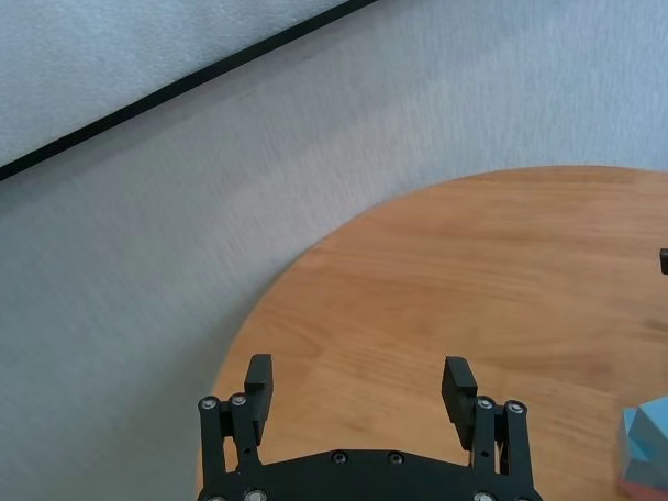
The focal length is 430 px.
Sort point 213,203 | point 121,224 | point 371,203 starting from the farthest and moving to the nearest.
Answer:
point 371,203
point 213,203
point 121,224

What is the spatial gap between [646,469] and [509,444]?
0.170 meters

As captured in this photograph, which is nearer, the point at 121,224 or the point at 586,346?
the point at 586,346

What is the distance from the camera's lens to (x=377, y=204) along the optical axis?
59.4cm

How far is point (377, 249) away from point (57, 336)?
358 millimetres

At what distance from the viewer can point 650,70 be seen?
0.822 metres

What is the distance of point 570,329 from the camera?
0.366m

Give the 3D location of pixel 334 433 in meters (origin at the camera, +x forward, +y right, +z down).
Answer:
(0.355, 0.000, 0.152)

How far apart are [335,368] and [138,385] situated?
0.859ft

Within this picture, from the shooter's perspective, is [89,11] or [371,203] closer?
[89,11]

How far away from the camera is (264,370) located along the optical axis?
165mm

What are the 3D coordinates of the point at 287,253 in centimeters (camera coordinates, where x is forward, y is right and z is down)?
(54.7, -5.9, 0.4)

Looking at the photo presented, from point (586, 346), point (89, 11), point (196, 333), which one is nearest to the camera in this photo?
point (89, 11)

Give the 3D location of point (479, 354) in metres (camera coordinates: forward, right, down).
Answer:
(0.372, 0.126, 0.090)

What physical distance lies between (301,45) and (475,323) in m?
0.328

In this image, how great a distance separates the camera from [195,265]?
48.6 centimetres

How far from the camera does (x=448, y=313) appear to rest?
1.364 feet

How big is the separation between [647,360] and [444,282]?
0.181 metres

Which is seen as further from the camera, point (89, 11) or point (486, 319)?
point (486, 319)

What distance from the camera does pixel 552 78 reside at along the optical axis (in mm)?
680

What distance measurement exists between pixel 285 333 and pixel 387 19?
36.7 cm

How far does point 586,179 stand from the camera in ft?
1.652

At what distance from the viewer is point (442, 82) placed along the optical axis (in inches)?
22.33
